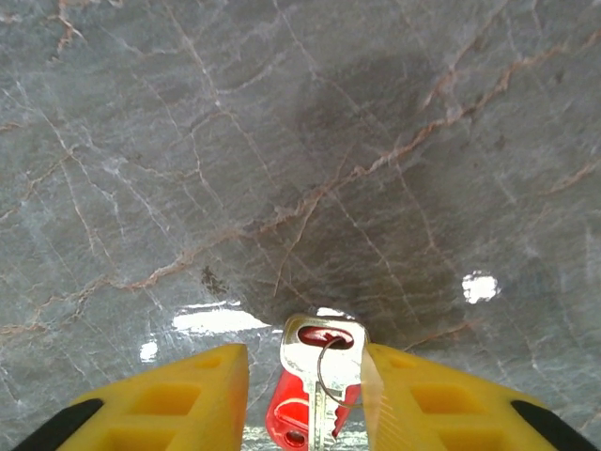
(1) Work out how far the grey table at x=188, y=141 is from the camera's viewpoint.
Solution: About 0.093 meters
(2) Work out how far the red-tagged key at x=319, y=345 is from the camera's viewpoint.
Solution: About 0.098 meters
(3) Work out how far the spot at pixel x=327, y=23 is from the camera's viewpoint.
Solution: About 0.079 meters
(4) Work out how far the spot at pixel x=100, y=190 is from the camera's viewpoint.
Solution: About 0.101 meters
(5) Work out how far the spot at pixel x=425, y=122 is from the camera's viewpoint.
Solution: About 0.082 meters
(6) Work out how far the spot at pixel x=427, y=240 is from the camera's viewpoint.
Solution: About 0.089 meters
